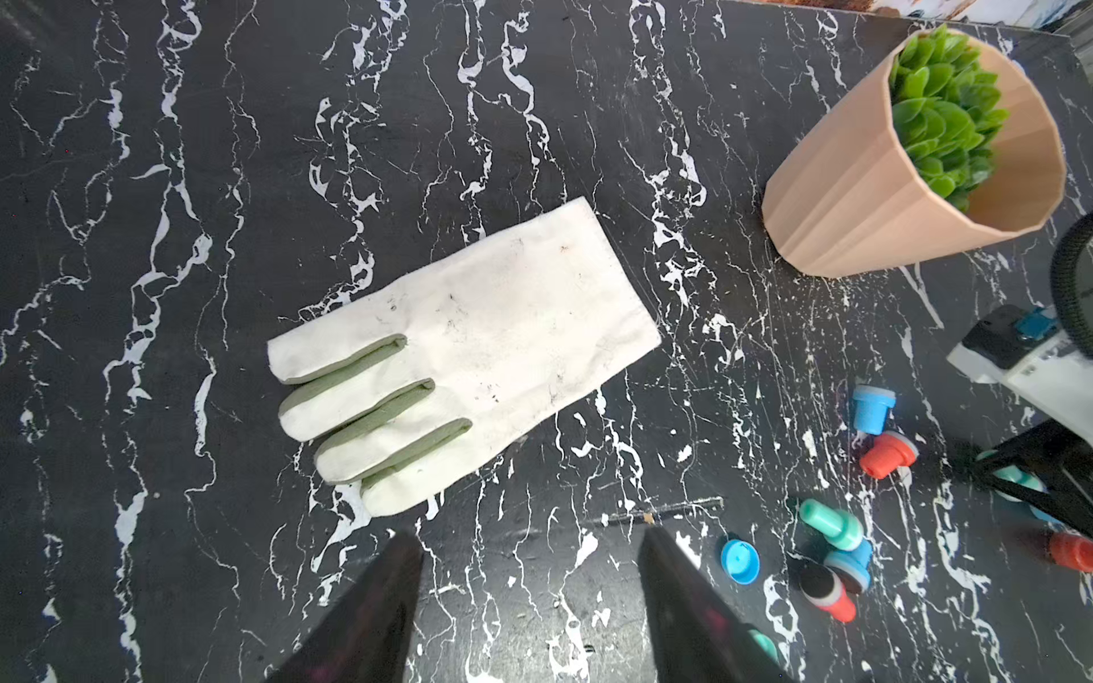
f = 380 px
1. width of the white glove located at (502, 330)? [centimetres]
13.4 centimetres
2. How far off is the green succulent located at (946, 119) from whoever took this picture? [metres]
0.231 metres
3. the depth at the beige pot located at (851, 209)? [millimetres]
260 millimetres
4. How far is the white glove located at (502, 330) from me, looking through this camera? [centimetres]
27.7 centimetres
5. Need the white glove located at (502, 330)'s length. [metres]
0.247 metres
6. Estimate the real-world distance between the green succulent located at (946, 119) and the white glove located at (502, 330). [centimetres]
30.1 centimetres
